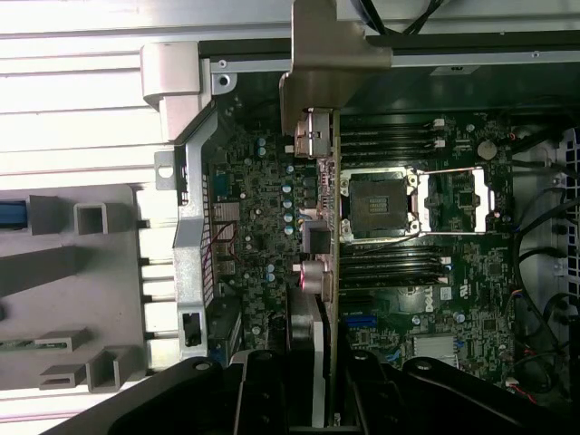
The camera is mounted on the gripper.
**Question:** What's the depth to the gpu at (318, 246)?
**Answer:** Its depth is about 12.9 cm.

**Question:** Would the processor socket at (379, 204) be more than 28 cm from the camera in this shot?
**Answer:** yep

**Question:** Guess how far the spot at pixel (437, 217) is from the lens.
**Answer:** 36.3 cm or so.

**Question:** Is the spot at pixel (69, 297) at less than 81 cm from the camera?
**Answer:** yep

